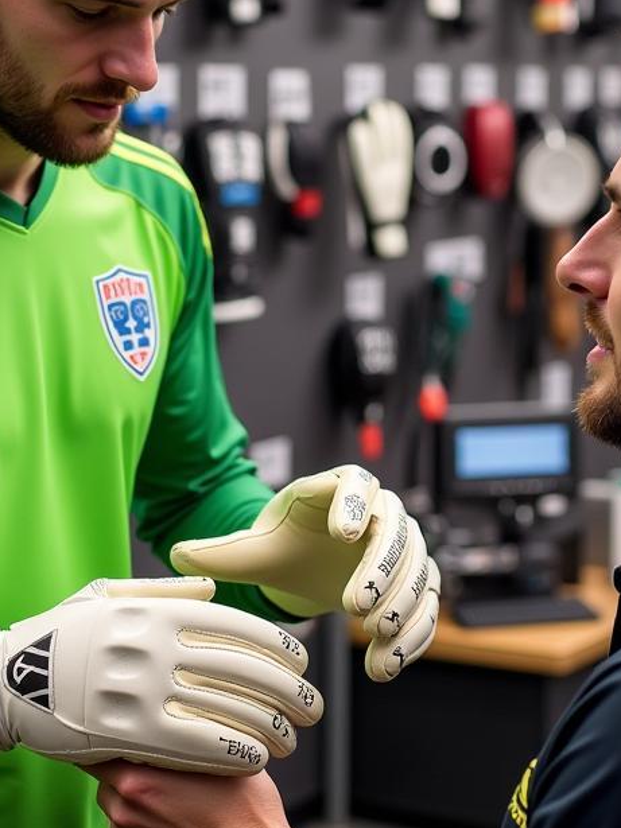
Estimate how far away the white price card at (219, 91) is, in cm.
401.6
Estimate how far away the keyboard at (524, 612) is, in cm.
431.6
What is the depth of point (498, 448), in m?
4.430
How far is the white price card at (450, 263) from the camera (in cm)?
492.6
